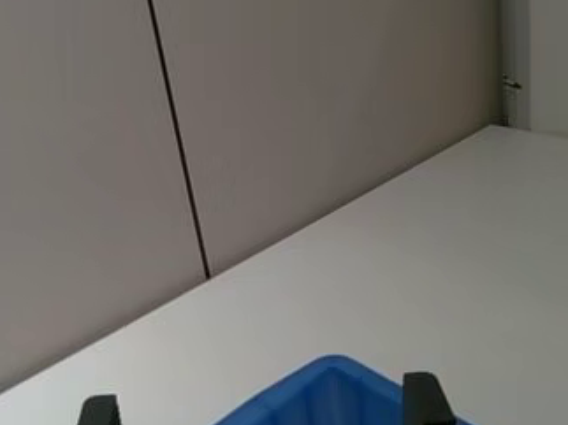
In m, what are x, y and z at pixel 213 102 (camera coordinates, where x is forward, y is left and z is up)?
(0.558, 0.058, 0.089)

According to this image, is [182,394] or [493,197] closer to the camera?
[182,394]

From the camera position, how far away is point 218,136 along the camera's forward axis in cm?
57.0

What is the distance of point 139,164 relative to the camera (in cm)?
52.4

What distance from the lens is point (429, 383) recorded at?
17.5 cm

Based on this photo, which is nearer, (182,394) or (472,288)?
(182,394)

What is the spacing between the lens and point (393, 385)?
0.338 meters

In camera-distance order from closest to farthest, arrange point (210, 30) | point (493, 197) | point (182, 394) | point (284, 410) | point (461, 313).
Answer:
point (284, 410) < point (182, 394) < point (461, 313) < point (210, 30) < point (493, 197)

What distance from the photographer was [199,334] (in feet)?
1.696

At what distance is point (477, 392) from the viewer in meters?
0.431

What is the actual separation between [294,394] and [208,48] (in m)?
0.303

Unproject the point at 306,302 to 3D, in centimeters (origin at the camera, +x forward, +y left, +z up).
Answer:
(53.9, -1.7, -6.9)

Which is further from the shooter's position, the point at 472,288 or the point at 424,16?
the point at 424,16

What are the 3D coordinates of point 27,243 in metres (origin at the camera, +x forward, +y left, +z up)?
(0.477, 0.181, -0.022)

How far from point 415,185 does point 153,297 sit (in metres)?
0.293

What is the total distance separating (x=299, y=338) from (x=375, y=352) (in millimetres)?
55

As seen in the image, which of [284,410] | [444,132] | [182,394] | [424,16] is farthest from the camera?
[444,132]

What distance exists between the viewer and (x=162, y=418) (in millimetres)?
440

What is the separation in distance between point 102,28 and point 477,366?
1.111 feet

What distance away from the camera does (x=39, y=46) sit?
44.9 centimetres

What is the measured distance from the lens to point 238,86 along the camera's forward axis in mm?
570

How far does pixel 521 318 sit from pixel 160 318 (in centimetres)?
26.2

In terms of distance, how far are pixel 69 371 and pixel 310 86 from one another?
0.318 meters
